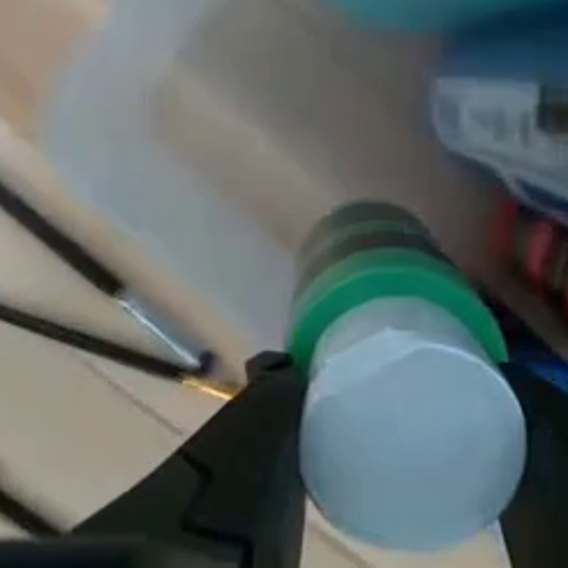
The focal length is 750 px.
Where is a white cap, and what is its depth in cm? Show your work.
Pixel: (414, 421)
Opposite edges: (303, 424), (522, 424)
Size in the image = 522 - 303 = 219 px
True size: about 2.5 cm
Distance = focal length * true size / size in the image = 750 * 2.5 / 219 = 8.6 cm
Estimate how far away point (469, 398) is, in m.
0.09
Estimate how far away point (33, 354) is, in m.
0.23
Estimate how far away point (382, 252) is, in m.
0.12
